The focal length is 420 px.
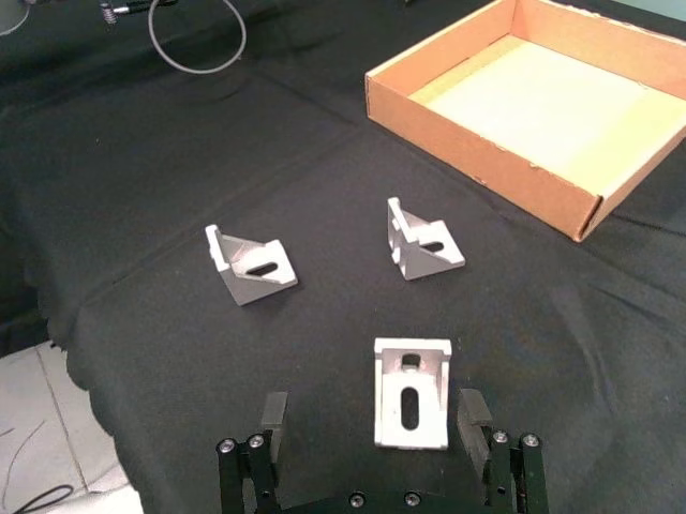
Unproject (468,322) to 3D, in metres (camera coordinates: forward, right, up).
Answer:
(0.244, 0.073, -0.038)

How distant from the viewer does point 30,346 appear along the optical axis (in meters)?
1.086

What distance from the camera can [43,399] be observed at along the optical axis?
3.175 ft

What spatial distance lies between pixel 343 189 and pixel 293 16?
296 mm

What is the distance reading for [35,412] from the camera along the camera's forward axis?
0.951 m

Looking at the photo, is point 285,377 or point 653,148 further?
point 653,148

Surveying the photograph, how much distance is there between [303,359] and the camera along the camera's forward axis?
0.784 feet

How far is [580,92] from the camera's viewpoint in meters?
0.364

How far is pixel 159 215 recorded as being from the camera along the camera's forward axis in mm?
316

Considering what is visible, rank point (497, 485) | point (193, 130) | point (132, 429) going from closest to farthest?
point (497, 485) < point (132, 429) < point (193, 130)

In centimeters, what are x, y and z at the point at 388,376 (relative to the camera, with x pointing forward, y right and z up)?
(21.6, 2.4, -6.1)

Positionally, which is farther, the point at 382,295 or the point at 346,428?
the point at 382,295

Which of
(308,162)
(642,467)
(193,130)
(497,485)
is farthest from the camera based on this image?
(193,130)

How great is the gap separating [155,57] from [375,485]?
0.471 metres

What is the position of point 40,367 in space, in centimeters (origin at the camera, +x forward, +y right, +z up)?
(101.2, -73.1, -26.7)

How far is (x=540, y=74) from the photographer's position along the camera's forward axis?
0.384 meters

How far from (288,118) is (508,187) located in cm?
19.8

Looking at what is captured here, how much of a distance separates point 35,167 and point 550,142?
43.0cm

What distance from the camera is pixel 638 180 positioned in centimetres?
28.1

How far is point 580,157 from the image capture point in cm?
31.7

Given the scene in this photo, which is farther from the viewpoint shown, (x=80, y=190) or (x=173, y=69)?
(x=173, y=69)

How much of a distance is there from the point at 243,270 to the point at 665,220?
11.00 inches

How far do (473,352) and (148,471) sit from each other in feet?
0.597
